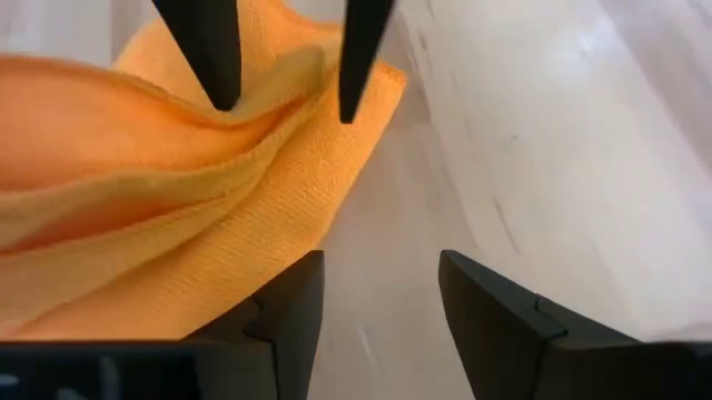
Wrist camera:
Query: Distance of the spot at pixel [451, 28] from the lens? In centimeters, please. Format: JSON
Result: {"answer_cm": 18.0}
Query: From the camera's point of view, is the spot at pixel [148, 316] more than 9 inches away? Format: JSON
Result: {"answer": false}
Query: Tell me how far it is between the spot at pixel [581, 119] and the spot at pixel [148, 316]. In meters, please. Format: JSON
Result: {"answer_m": 0.186}
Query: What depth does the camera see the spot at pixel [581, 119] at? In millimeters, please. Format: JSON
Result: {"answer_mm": 163}
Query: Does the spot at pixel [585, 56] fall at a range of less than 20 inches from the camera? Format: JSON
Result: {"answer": true}
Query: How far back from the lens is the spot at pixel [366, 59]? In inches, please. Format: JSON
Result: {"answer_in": 3.9}
